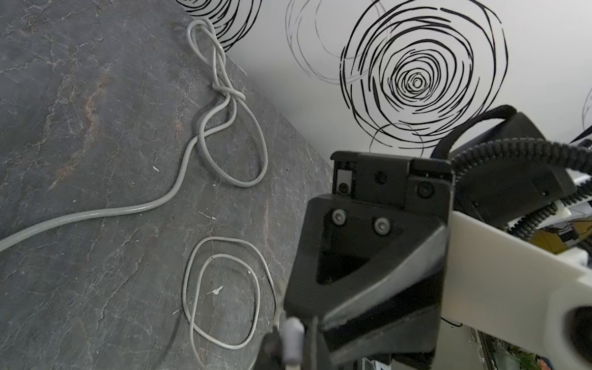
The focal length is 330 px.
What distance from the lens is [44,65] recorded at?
1.122ft

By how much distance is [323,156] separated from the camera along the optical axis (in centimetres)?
79.6

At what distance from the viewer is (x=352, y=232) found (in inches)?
6.38

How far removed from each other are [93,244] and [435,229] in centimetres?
28.9

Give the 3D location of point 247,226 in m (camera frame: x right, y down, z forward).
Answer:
(-0.067, 0.052, 0.457)

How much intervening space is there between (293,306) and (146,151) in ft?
1.11

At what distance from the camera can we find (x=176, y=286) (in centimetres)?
34.0

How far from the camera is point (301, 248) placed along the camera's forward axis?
0.456ft

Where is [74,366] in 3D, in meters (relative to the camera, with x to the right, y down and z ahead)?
(-0.165, 0.125, 0.252)

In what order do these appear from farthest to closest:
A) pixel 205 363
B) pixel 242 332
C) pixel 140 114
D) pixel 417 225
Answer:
pixel 140 114 > pixel 242 332 > pixel 205 363 > pixel 417 225

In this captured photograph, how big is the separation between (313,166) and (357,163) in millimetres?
505

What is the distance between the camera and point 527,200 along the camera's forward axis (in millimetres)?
209

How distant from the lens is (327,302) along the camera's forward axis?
11.1 cm

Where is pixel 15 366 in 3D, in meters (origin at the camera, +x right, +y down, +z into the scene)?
(-0.190, 0.114, 0.228)

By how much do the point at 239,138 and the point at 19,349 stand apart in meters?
0.37

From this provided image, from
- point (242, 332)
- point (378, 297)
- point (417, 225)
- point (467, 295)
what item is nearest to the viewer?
point (378, 297)

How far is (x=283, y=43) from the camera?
2.186 feet

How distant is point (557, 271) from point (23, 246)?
0.34 m

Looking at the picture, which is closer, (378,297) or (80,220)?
(378,297)

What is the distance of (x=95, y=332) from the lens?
0.890ft

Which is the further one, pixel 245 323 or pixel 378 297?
pixel 245 323

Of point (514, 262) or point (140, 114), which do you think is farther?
point (140, 114)

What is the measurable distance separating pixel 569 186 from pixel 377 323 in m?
0.16
